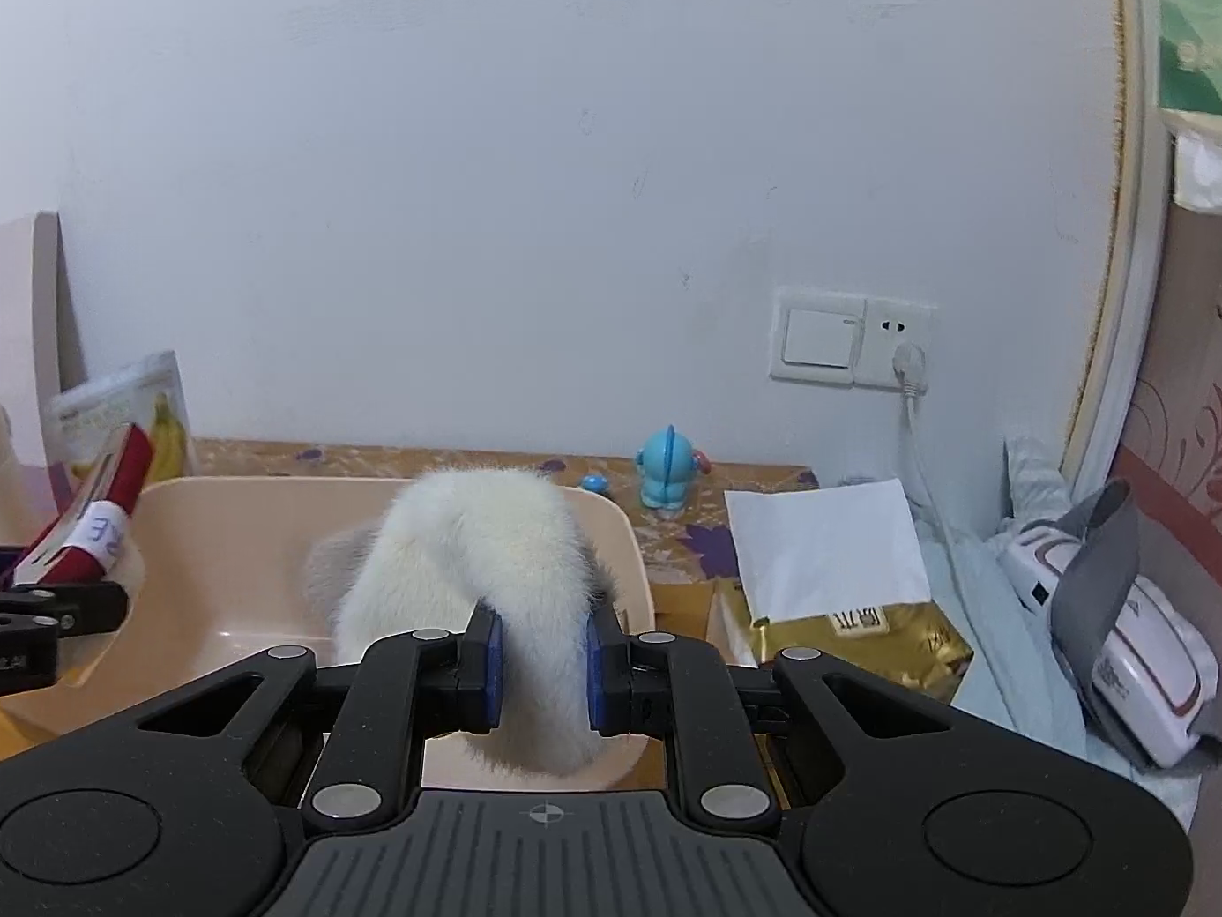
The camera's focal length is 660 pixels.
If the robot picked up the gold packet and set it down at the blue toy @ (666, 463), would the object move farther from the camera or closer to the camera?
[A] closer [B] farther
B
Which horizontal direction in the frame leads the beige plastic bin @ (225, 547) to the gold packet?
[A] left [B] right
B
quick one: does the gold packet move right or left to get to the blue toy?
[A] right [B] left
B
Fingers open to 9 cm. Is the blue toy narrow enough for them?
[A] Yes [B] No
A
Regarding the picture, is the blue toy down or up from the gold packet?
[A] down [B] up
B
